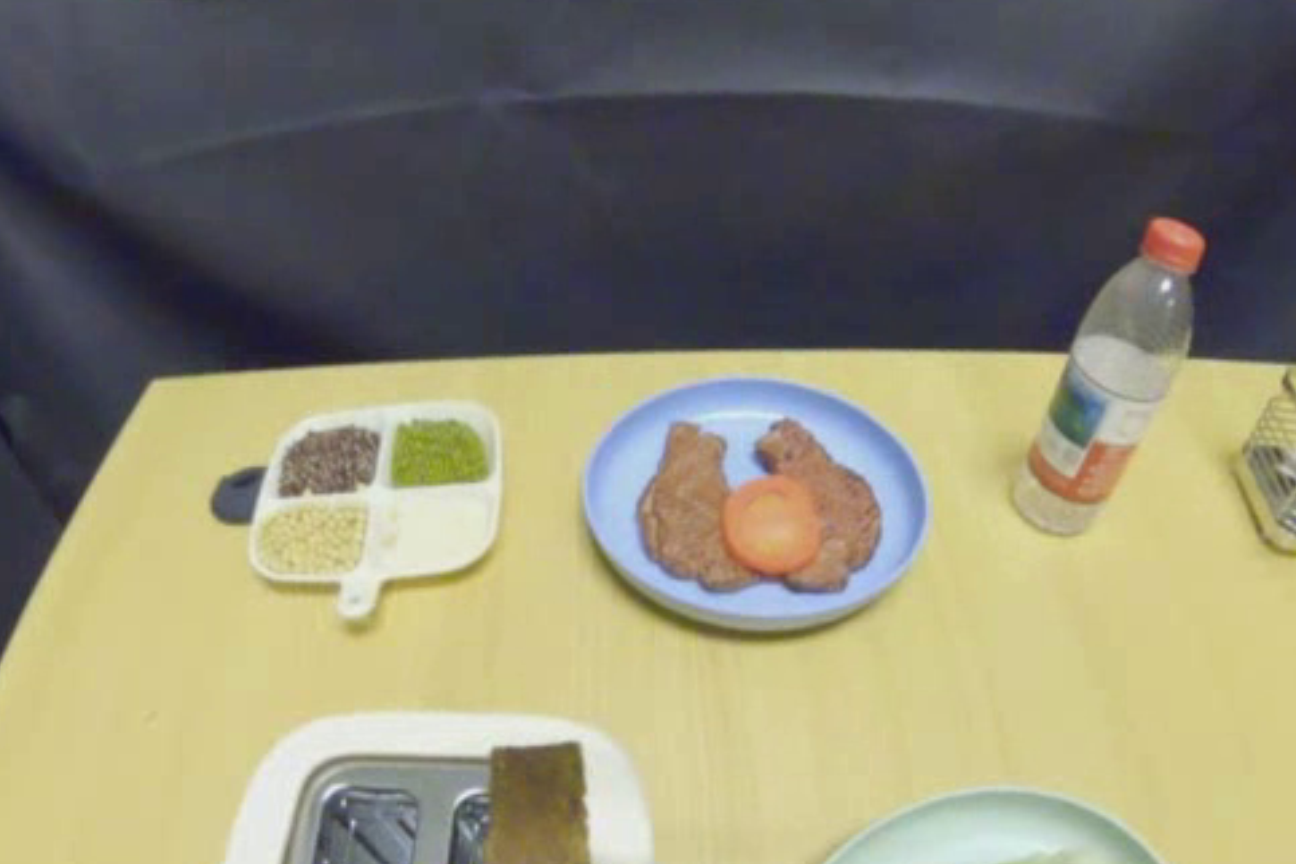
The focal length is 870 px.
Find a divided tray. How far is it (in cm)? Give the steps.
Position in the image: (379, 497)
Opposite edges: (250, 526), (500, 497)
Span in the image = sqrt((500 - 250)^2 + (526 - 497)^2) = 252 px
Actual span ≈ 15.8 cm
Distance from the camera = focal length * actual span / span in the image = 870 * 15.8 / 252 = 54.5 cm
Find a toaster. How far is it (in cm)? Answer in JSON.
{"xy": [315, 822], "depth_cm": 23.0}
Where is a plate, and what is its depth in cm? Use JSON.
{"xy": [943, 854], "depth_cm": 34.0}
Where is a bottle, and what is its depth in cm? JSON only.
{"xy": [1106, 382], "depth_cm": 40.0}
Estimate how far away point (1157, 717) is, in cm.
38.2
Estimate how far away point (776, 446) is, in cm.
54.0
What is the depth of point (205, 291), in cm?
69.4
